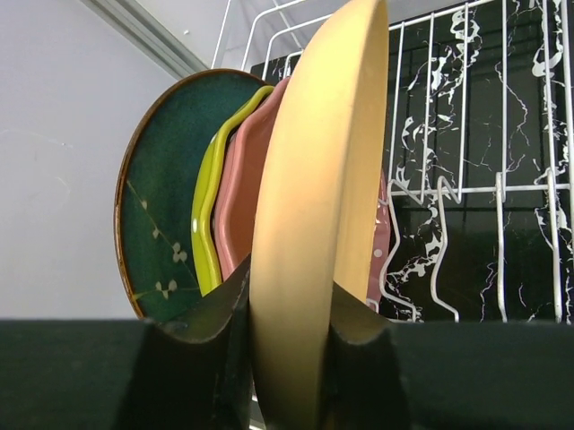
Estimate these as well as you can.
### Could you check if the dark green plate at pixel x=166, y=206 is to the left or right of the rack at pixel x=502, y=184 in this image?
left

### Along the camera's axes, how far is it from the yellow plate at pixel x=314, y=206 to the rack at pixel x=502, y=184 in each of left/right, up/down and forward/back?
0.172 m to the right; 0.026 m up; 0.216 m forward

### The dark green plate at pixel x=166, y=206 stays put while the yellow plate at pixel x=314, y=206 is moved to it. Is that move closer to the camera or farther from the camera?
farther

